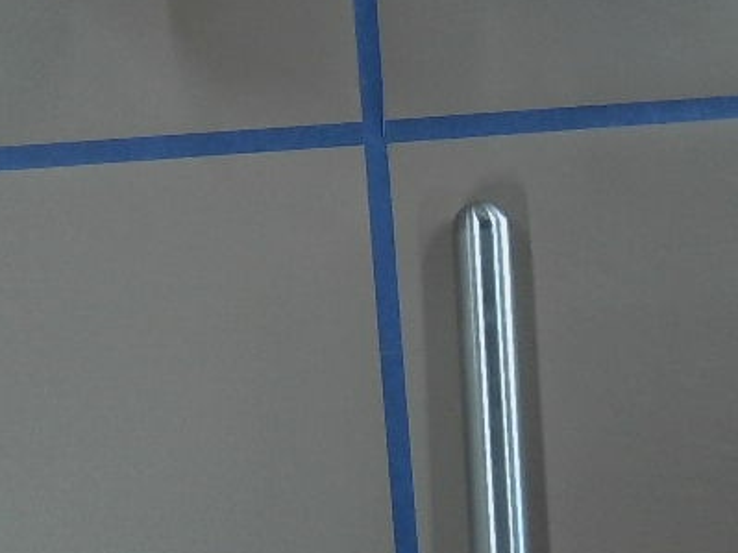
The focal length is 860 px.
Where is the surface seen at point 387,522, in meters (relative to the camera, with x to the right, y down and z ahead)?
(0.008, 0.105, 0.369)

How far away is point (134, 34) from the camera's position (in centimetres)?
35.6

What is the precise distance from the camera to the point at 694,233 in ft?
1.227

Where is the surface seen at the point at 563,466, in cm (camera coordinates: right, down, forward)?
(8.4, 8.2, 37.3)

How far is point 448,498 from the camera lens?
370 mm

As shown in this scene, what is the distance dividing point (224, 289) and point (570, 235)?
0.490 feet

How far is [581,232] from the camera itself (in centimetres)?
37.1

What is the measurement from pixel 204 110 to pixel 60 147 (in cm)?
6.2

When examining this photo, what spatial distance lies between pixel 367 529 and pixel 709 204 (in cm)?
20.3

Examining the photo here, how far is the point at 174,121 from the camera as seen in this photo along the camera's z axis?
0.358m

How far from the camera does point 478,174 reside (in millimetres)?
367

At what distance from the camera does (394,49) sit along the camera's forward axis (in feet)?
1.191

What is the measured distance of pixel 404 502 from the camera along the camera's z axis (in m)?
0.369

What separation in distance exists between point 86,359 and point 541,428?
0.195m

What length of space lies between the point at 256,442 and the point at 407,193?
0.407 ft

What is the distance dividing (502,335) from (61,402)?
0.610ft

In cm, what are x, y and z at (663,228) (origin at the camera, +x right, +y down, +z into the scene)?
(12.7, -2.1, 37.3)

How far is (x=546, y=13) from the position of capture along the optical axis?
0.367m
